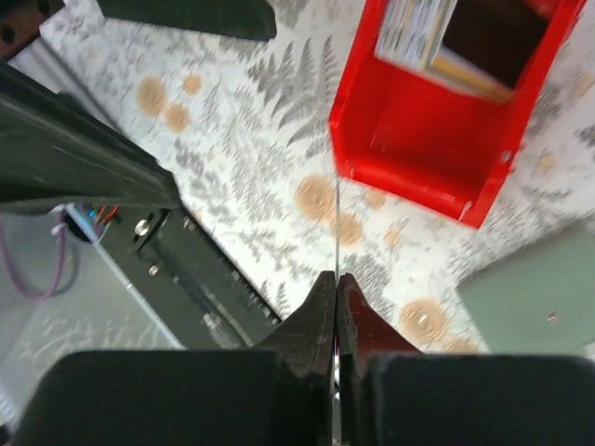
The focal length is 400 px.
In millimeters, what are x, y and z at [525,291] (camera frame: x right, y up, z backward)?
(168, -50, -278)

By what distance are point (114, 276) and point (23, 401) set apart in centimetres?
30.1

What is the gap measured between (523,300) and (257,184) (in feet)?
0.84

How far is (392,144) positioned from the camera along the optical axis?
33.3 centimetres

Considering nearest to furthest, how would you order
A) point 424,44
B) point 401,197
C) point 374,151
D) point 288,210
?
point 424,44 < point 401,197 < point 374,151 < point 288,210

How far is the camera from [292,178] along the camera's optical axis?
1.250ft

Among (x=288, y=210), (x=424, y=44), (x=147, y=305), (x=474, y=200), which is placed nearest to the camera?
(x=424, y=44)

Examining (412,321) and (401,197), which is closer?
(401,197)

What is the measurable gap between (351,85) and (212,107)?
0.625ft

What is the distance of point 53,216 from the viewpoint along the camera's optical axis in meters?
0.54

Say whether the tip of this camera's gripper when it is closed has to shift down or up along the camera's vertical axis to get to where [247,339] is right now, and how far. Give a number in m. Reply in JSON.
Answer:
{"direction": "down", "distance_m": 0.103}

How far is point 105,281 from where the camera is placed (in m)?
0.51

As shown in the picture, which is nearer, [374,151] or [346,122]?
[346,122]

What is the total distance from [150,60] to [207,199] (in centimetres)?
15.7

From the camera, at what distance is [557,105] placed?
27.4 cm

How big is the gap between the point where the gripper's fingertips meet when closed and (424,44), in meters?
0.18

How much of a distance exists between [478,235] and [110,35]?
433mm

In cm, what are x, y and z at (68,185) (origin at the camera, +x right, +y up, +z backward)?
(-6.1, 1.0, -11.5)

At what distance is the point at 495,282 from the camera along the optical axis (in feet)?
0.96

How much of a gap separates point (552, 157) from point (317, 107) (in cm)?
19.6

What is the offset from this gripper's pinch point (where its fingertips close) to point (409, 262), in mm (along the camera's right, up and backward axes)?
(82, -14, -192)

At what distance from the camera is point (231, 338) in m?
0.44

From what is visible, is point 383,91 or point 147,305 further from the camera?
point 147,305

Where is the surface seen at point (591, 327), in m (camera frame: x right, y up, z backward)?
(0.200, -0.071, -0.251)

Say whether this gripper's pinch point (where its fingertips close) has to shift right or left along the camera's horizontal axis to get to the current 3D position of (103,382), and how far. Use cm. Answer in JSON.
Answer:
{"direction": "left", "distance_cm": 3.1}

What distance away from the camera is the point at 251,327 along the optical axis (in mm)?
427

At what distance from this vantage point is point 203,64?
408mm
